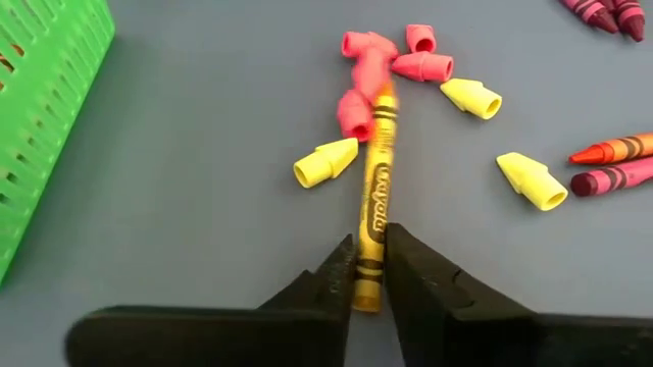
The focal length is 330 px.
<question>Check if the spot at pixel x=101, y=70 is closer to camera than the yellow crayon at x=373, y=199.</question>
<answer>Nope.</answer>
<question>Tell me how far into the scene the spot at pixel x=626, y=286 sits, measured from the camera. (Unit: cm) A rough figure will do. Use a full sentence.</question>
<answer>From the lens, the spot at pixel x=626, y=286 is about 10 centimeters away.</answer>
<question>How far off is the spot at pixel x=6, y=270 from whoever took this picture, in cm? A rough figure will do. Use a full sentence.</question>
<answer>The spot at pixel x=6, y=270 is at a depth of 10 centimeters.</answer>
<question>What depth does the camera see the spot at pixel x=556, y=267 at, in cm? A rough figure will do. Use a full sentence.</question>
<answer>The camera is separated from the spot at pixel x=556, y=267 by 10 centimeters.</answer>
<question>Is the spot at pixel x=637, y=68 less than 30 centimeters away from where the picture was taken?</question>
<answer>Yep.</answer>
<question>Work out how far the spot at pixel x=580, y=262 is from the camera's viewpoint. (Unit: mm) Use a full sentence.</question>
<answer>The camera is separated from the spot at pixel x=580, y=262 by 100 millimeters.</answer>
